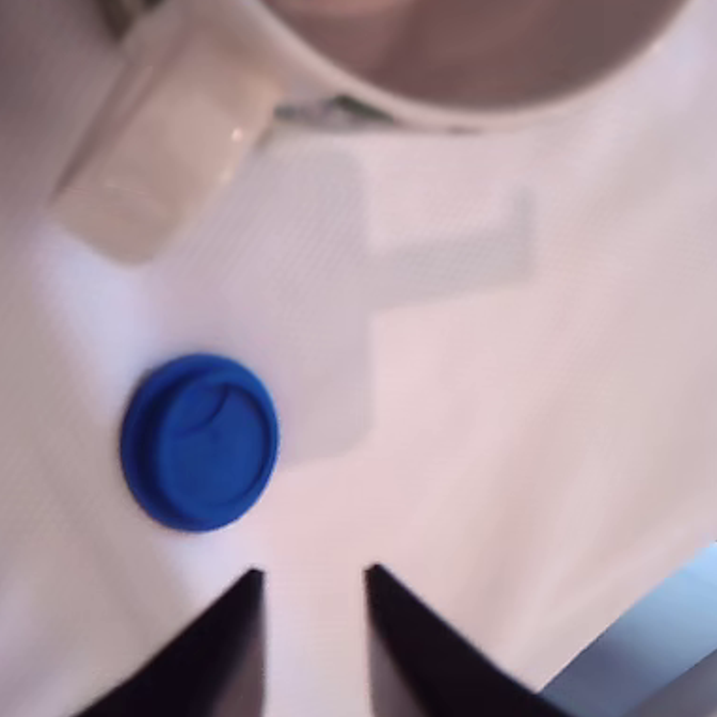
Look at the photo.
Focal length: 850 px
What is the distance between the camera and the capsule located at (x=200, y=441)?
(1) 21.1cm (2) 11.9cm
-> (1) 21.1cm
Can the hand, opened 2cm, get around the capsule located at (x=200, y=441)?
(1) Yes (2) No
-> (2) No
